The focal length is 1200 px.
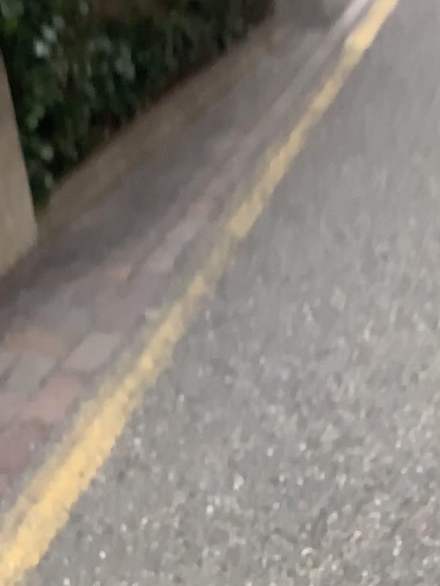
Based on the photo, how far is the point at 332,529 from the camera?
7.66 feet

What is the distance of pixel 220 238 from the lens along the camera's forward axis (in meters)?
3.71

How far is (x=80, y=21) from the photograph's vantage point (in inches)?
160

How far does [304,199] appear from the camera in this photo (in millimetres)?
3876

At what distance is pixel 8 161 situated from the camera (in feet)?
11.9

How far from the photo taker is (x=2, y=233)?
12.0 ft

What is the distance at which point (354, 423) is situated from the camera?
8.70ft

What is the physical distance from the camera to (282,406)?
277cm

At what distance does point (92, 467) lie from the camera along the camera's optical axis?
2.67 metres

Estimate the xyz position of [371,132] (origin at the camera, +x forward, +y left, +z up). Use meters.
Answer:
(4.33, -0.55, 0.58)
